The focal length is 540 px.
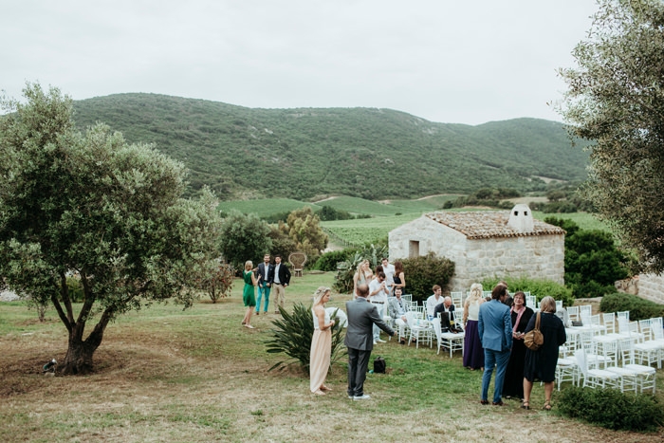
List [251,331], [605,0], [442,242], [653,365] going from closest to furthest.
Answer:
[605,0] < [653,365] < [251,331] < [442,242]

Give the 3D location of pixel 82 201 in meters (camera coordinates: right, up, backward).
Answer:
(-4.36, 0.35, -9.42)

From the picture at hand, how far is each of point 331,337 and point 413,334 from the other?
197 inches

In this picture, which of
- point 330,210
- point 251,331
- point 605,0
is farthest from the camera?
point 330,210

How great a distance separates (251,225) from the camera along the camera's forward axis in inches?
1511

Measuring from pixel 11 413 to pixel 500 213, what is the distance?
19176 millimetres

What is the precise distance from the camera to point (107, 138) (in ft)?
32.7

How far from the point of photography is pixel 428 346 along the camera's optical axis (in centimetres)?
1373

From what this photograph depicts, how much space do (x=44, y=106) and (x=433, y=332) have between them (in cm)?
999

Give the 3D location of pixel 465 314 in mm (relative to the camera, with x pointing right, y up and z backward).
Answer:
(2762, -1926, -11203)

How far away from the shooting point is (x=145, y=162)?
32.2 feet

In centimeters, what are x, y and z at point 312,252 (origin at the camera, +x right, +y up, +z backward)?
(-161, -259, -4478)

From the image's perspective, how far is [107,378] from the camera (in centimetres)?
991

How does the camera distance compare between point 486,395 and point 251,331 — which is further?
point 251,331

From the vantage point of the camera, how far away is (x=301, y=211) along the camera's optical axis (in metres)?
50.2

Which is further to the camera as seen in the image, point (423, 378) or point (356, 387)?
point (423, 378)

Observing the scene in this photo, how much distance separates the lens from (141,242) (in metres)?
9.56

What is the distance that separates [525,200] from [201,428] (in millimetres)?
57655

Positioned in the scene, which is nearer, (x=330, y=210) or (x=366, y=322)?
(x=366, y=322)

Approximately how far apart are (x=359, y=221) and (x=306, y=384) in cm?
5418

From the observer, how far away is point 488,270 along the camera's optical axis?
19828mm

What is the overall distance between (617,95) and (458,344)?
6702mm

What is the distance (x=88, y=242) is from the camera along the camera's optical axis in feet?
30.2
